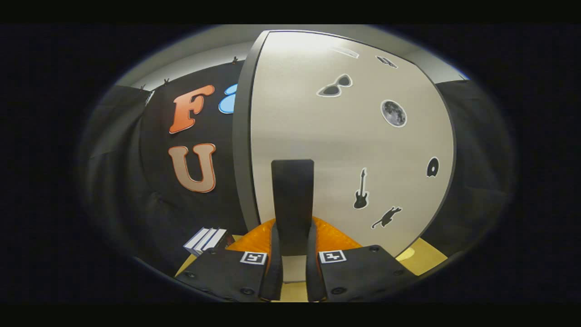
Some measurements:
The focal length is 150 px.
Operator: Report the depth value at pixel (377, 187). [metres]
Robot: About 0.157 m
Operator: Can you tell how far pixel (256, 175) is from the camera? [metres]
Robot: About 0.138 m
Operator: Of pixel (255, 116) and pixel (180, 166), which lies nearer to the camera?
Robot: Pixel (255, 116)
